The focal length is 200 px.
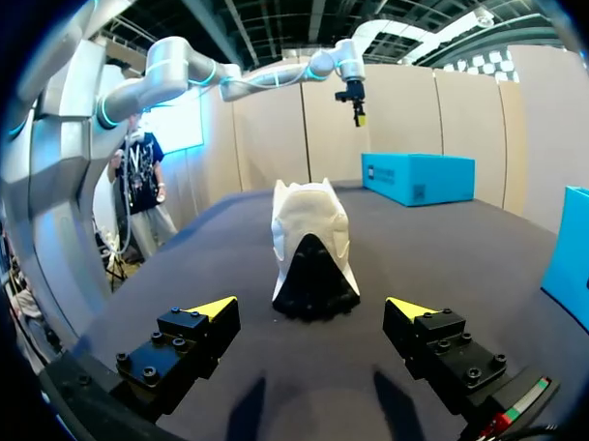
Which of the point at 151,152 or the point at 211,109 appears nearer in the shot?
the point at 151,152

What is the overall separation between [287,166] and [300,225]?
1752 mm

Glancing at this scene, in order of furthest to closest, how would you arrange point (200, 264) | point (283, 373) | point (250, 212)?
point (250, 212) → point (200, 264) → point (283, 373)

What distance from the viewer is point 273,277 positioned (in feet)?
0.880

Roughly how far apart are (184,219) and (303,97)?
180.4cm

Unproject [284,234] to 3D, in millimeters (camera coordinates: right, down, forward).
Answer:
(-9, 12, 179)

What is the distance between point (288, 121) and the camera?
1.686m

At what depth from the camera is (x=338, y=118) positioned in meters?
1.673

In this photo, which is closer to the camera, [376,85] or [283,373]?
[283,373]

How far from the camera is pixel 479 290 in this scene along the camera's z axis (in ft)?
0.514

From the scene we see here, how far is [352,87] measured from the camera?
633 millimetres

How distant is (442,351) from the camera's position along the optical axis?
0.046m

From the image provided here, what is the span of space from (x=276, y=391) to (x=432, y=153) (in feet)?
7.374

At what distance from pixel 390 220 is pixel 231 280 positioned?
34.1cm

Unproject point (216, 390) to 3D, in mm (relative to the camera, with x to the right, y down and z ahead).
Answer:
(-66, 133, 111)

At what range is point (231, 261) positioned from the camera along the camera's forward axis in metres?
0.323

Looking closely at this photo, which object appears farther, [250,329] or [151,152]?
[151,152]

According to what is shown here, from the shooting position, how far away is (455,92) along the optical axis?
4.287 ft

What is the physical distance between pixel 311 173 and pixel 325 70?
116.5 centimetres

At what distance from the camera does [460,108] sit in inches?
53.26

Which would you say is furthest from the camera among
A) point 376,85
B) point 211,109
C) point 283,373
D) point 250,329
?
point 211,109

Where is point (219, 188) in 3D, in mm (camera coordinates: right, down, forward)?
(-831, -356, 2112)

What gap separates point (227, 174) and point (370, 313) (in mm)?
2148
